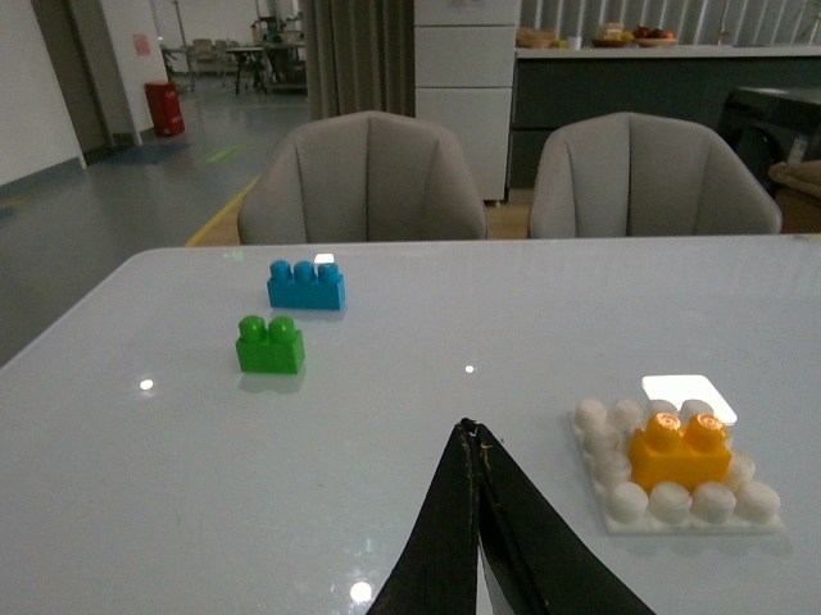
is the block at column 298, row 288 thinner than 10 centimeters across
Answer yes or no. yes
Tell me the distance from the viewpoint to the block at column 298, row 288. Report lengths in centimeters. 66.3
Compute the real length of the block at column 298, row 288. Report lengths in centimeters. 10.0
